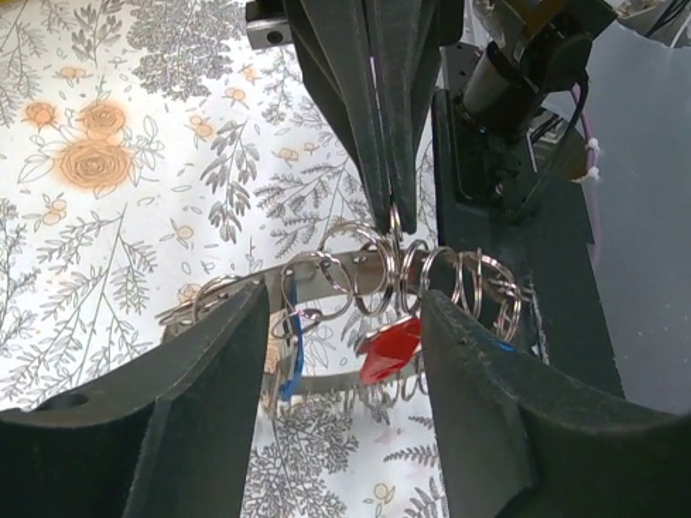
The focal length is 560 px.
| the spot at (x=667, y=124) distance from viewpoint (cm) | 55.3 |
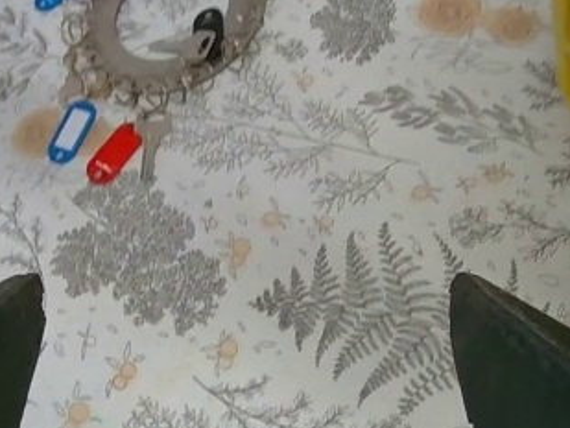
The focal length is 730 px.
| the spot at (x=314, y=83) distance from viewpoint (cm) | 46.2 |
